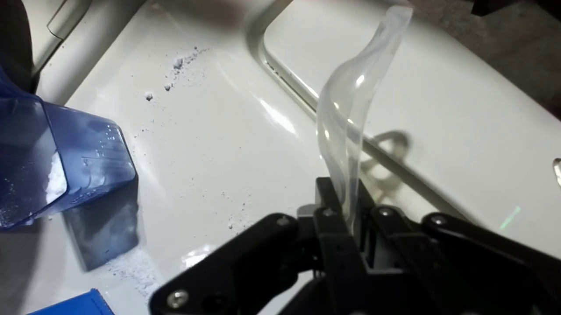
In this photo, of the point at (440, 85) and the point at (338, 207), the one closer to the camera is the point at (338, 207).
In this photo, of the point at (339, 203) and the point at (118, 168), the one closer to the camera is the point at (339, 203).
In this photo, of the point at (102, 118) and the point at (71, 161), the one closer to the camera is the point at (71, 161).
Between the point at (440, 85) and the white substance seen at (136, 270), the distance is 10.6in.
